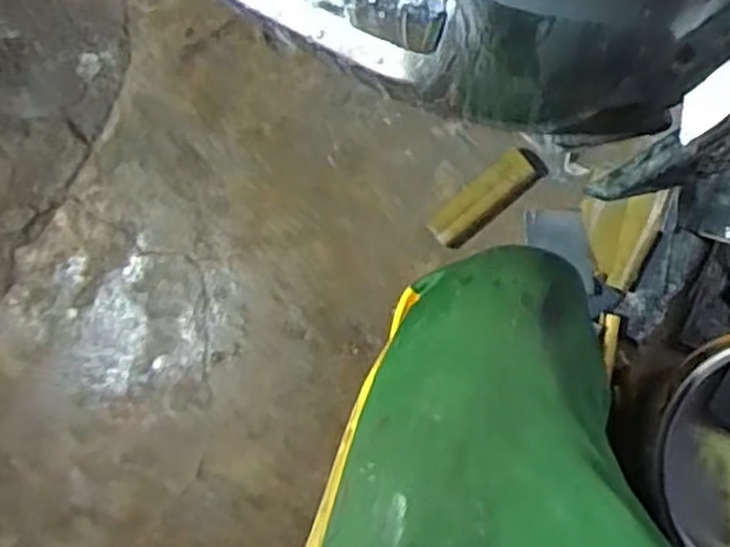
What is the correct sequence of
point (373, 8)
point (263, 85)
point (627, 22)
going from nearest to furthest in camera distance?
point (627, 22)
point (373, 8)
point (263, 85)

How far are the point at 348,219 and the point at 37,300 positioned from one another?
403 millimetres

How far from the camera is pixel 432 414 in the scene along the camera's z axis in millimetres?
616

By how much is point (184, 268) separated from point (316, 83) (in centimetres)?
28.5

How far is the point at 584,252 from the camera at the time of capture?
94.2cm

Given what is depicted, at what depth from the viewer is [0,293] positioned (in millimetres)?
1121

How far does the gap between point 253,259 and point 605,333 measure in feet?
1.44

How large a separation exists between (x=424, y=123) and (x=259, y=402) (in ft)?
1.29

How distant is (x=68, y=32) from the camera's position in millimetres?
1131

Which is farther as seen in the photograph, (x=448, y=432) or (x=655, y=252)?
(x=655, y=252)

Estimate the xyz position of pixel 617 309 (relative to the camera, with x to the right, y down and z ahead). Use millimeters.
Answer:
(300, 44, 926)

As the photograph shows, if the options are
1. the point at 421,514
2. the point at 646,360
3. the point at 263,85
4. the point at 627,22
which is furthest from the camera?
the point at 263,85

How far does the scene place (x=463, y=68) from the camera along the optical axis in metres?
0.37

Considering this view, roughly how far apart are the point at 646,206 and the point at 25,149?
805mm

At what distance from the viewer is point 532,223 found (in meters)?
0.96

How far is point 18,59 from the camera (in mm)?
1170

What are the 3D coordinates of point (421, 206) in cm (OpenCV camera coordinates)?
(7.2, -8.3, 99.2)

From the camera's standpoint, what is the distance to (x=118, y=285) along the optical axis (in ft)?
3.51

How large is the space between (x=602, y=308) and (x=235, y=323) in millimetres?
449

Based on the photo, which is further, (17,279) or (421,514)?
(17,279)

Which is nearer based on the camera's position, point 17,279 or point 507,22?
point 507,22

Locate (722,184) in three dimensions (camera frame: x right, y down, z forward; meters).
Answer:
(0.428, -0.105, 0.907)

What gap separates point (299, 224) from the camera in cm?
103.0
